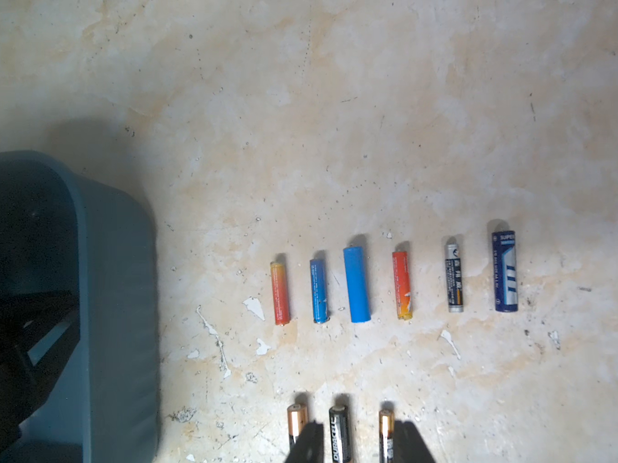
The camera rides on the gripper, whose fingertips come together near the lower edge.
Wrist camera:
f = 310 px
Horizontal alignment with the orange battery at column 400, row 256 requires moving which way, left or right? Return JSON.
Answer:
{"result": "right"}
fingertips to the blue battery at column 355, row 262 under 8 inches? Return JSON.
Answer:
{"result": true}
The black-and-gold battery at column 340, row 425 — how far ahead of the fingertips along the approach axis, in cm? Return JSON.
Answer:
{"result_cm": 7.9}
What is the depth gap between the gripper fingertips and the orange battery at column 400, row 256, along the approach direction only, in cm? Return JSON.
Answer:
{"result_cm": 12.5}
